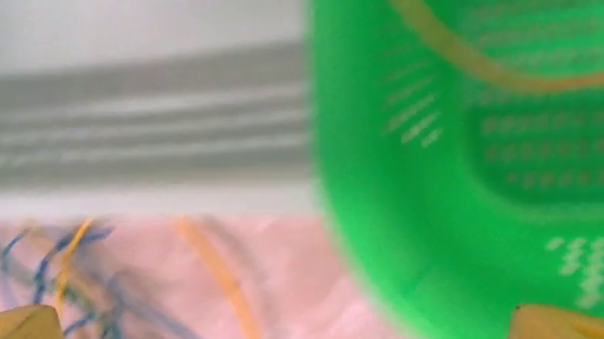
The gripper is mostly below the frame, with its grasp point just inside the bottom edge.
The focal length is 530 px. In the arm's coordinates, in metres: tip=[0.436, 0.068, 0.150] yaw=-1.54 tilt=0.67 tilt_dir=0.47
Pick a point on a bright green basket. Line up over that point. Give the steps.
Bright green basket: at (391, 207)
Going straight down, the gripper lands at: (390, 261)
Offset right in the image ≈ 0.013 m
Offset up in the image ≈ 0.022 m
Image right, in the arm's axes = (cos(yaw), sin(yaw)) = (cos(-1.54), sin(-1.54)) = (0.031, -1.000)
Image up, in the arm's axes = (-sin(yaw), cos(yaw)) = (1.000, 0.031)
Move = offset right · image right + offset up · image up = 0.013 · (0.031, -1.000) + 0.022 · (1.000, 0.031) = (0.022, -0.012) m
Target = tip + move = (0.436, 0.068) + (0.022, -0.012) = (0.458, 0.056) m
Length of the move = √(0.022² + (-0.012)²) = 0.025 m
Lined up before the move (within 0.02 m)? 0.025 ≥ 0.02, so no
